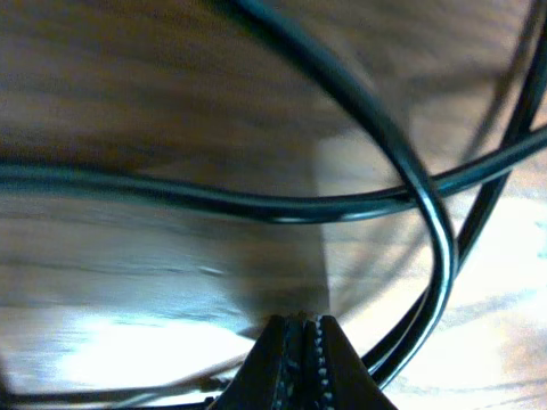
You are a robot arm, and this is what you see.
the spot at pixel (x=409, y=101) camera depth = 7.2 cm.
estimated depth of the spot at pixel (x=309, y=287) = 9.3 cm.
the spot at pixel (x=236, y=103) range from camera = 6.3 cm.
